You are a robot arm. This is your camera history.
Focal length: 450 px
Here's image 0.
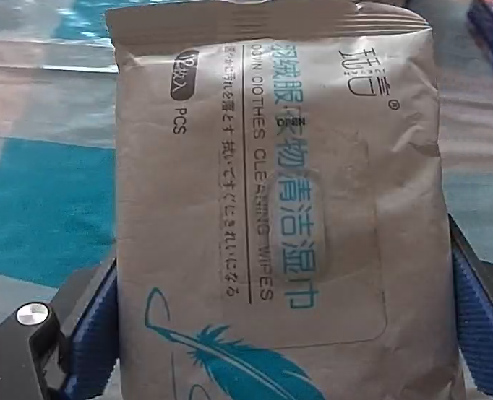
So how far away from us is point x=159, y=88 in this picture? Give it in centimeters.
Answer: 10.7 centimeters
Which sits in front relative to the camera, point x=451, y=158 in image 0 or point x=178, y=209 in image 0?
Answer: Point x=178, y=209 in image 0
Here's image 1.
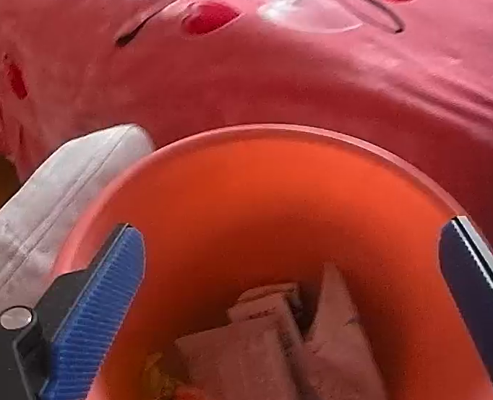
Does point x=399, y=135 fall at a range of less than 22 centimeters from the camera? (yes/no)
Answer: No
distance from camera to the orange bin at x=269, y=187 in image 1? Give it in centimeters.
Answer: 26.8 centimeters
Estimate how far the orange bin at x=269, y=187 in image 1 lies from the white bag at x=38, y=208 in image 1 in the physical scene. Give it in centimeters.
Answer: 13.9 centimeters
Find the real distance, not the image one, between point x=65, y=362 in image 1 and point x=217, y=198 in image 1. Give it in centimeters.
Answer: 18.9 centimeters
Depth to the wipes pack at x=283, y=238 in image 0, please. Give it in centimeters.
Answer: 9.4 centimeters
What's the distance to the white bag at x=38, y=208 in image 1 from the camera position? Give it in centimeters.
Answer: 23.9 centimeters
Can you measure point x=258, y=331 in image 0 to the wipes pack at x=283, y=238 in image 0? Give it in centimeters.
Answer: 2.1 centimeters
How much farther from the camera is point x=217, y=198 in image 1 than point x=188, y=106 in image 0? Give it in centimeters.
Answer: 15.7 centimeters
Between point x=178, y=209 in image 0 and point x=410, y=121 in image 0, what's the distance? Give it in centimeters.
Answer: 5.9 centimeters
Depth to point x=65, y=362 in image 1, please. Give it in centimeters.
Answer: 7.5 centimeters
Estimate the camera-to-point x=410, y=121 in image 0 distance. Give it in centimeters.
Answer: 10.1 centimeters
